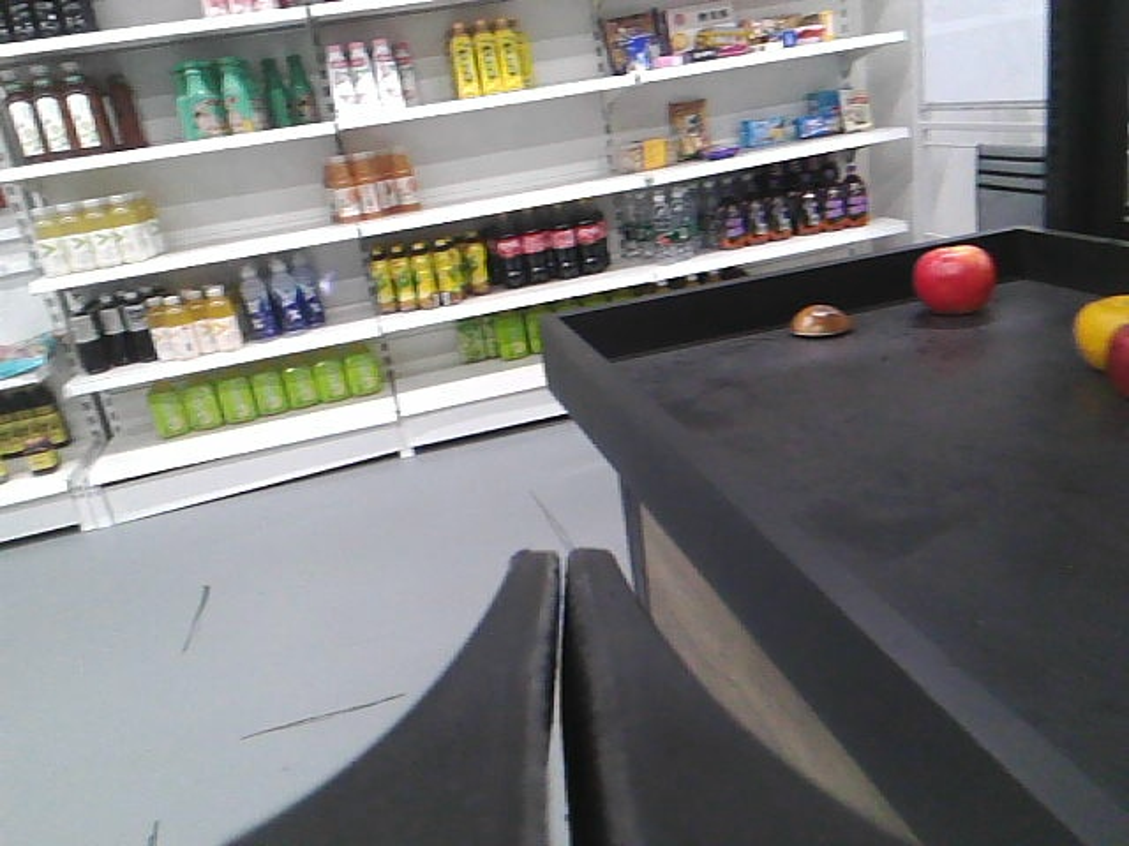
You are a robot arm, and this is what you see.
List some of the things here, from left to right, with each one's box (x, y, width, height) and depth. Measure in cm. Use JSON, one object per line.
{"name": "white shelf", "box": [0, 122, 335, 61], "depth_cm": 249.5}
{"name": "white shelf", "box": [28, 226, 330, 68], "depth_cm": 260.7}
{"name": "white shelf", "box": [88, 391, 309, 95], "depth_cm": 266.8}
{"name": "green bottle", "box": [261, 58, 32, 71], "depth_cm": 263.0}
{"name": "green bottle", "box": [288, 55, 31, 70], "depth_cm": 267.9}
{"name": "white shelf", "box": [395, 356, 152, 62], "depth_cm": 284.7}
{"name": "yellow bottle", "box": [450, 23, 33, 76], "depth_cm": 260.1}
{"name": "yellow bottle", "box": [473, 19, 32, 76], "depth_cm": 259.0}
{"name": "yellow bottle", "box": [494, 18, 30, 74], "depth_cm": 261.7}
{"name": "dark soda bottle", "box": [550, 204, 30, 76], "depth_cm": 284.7}
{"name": "brown round object", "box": [790, 303, 64, 35], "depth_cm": 112.2}
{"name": "red apple", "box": [912, 245, 85, 69], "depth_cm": 110.5}
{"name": "yellow fruit", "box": [1073, 294, 56, 76], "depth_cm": 88.7}
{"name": "red apple", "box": [1106, 324, 23, 74], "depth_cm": 82.9}

